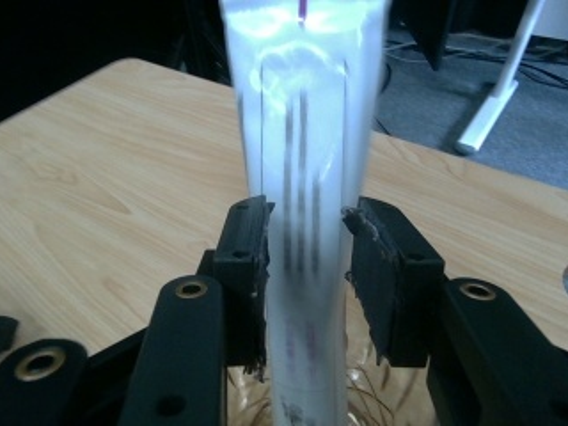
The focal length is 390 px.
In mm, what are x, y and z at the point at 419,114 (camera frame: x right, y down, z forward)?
(495, -360, 1420)

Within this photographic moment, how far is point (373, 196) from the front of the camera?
31.0 centimetres

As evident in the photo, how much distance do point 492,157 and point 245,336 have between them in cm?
135.3

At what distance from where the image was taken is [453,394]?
0.065 m

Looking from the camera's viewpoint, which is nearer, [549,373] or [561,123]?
[549,373]

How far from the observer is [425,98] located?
1491 millimetres

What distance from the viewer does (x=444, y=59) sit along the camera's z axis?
168.6 cm

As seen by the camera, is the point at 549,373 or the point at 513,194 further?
the point at 513,194

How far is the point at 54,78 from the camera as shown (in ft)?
3.660

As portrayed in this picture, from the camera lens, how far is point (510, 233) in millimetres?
276

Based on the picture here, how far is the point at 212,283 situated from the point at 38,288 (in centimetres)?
25.3

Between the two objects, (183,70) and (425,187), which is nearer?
(425,187)

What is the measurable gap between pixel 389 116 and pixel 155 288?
4.352 feet

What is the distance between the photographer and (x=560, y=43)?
1.594m

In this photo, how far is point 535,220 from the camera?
0.928 feet

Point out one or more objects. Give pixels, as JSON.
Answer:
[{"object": "clear plastic bag", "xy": [306, 134]}]

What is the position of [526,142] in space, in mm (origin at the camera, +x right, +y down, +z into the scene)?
(787, -228, 1270)

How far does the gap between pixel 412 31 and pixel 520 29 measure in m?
0.424
